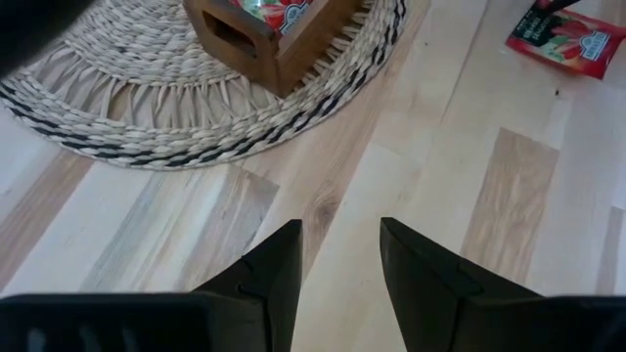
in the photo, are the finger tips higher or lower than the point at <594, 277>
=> higher
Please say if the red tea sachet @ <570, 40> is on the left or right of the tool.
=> right
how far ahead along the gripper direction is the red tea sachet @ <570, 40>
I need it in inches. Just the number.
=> 7.3
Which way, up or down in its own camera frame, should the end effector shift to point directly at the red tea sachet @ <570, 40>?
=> up
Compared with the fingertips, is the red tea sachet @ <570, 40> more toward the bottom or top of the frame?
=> top
